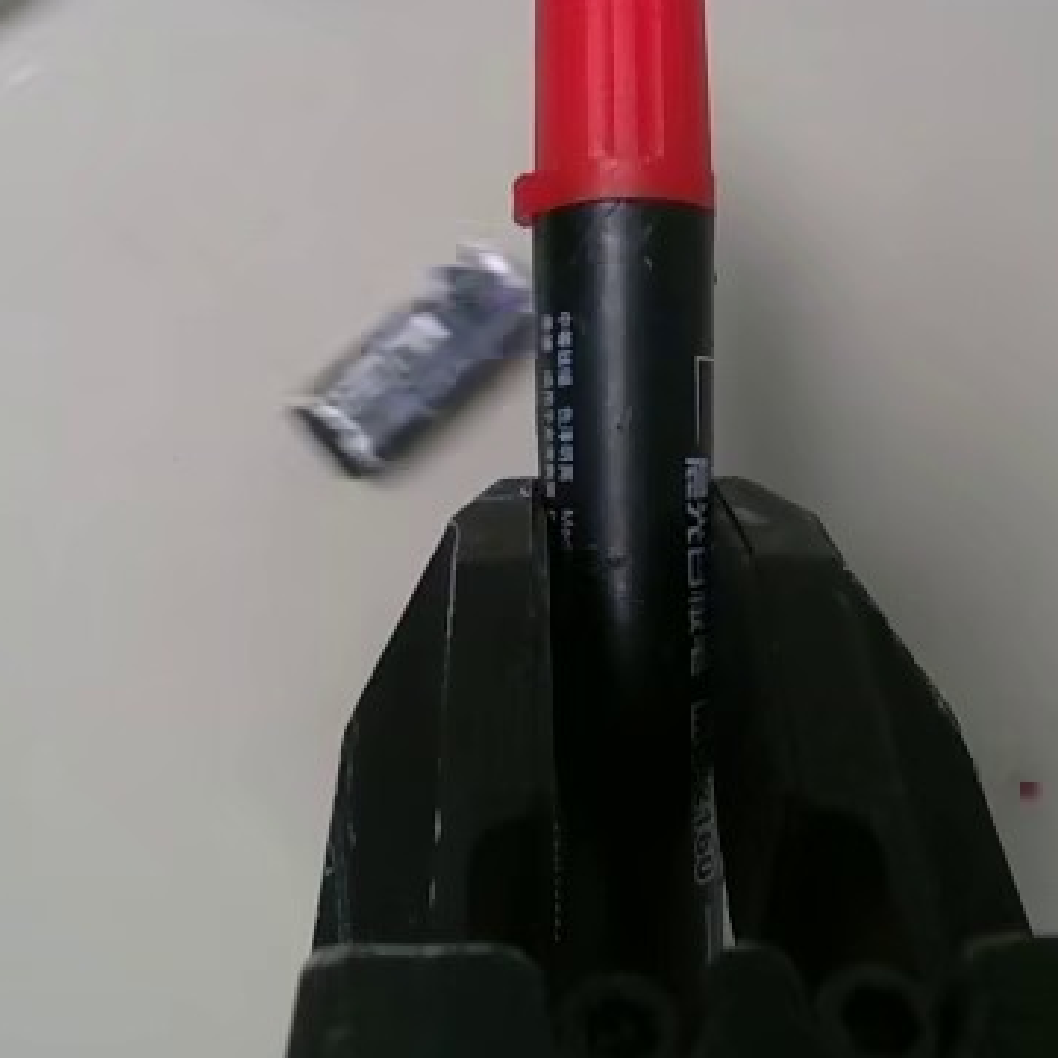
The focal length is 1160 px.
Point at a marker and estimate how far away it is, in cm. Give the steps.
Position in the image: (618, 189)
Edges: (538, 443), (708, 441)
Size in the image = sqrt((708 - 538)**2 + (443 - 441)**2) = 170 px
True size ~ 1.6 cm
Distance from the camera = focal length * true size / size in the image = 1160 * 1.6 / 170 = 10.9 cm
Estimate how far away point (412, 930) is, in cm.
7.2
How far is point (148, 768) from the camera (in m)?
0.193
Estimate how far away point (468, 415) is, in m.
0.201
